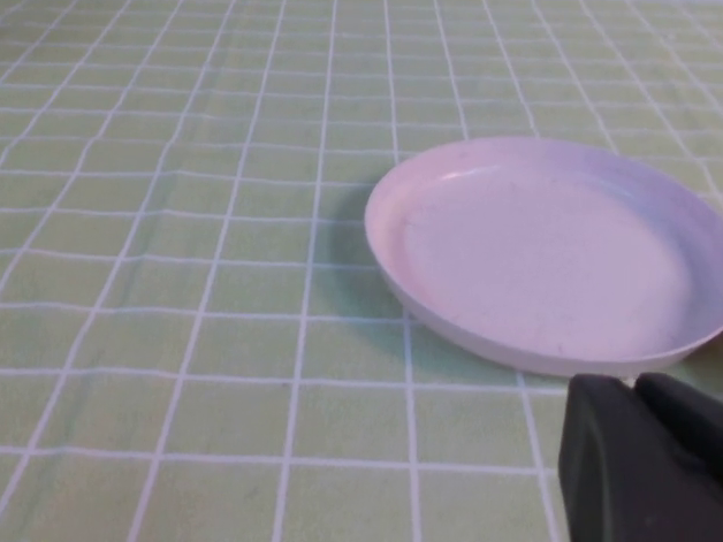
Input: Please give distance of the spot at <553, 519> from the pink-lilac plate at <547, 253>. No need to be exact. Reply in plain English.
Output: Straight line: 6 inches.
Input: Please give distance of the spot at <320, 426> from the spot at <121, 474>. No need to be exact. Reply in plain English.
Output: Straight line: 3 inches.
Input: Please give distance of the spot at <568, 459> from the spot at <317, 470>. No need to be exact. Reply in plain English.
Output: Straight line: 6 inches.
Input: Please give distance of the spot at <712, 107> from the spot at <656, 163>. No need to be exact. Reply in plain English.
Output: Straight line: 4 inches.
